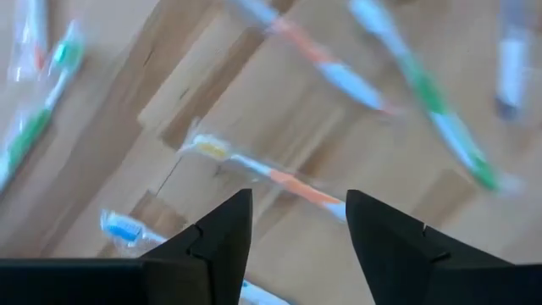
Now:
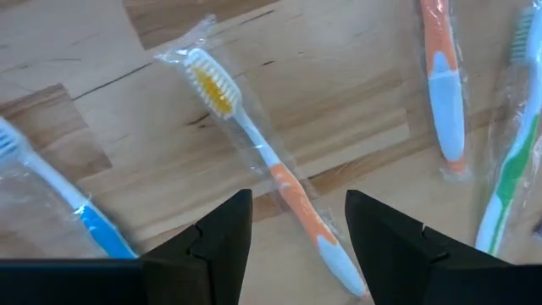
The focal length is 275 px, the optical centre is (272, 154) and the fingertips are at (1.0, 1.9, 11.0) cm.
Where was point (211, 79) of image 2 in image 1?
[209, 145]
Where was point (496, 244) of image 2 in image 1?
[477, 157]
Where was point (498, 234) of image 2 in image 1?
[472, 147]
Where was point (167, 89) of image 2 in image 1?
[193, 164]
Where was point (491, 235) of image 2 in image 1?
[467, 153]
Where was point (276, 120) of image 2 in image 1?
[257, 147]
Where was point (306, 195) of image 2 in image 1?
[302, 182]
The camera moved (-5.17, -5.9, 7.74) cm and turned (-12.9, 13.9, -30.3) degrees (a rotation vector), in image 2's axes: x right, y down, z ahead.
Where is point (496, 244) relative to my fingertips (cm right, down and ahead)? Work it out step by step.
In image 1: (477, 157)
Lens distortion: small
With the camera's turn undone = (477, 157) rotated by (12.9, -13.9, 30.3) degrees = (378, 174)
Shift in x = 378 − 496 = -118 px
Pixels from centre = 378 − 272 = 106 px
Depth = (focal length × move right − pixels from centre × move ahead) / shift = (275 × (-5.17) − 106 × 7.74) / (-118) = (-1421.75 − 820.44) / (-118) = -2242.19 / (-118) = 19.0 cm
Right of the camera ≈ 15.7 cm
Down from the camera ≈ 6.3 cm
From the fingertips = (right, down, depth) − fingertips = (15.7, 6.3, 19.0) − (1.0, 1.9, 11.0) = (14.7, 4.4, 8.0) cm
Would the fingertips close on that exact spot? no
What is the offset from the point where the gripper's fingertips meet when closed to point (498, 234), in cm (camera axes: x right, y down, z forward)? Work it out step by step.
In image 1: (472, 147)
Lens distortion: small
With the camera's turn undone = (472, 147) rotated by (12.9, -13.9, 30.3) degrees = (380, 165)
Shift in x = 380 − 498 = -118 px
Pixels from centre = 380 − 272 = 108 px
Depth = (focal length × move right − pixels from centre × move ahead) / shift = (275 × (-5.17) − 108 × 7.74) / (-118) = (-1421.75 − 835.92) / (-118) = -2257.67 / (-118) = 19.1 cm
Right of the camera ≈ 15.9 cm
Down from the camera ≈ 5.6 cm
From the fingertips = (right, down, depth) − fingertips = (15.9, 5.6, 19.1) − (1.0, 1.9, 11.0) = (14.9, 3.7, 8.1) cm
Would the fingertips close on that exact spot? no
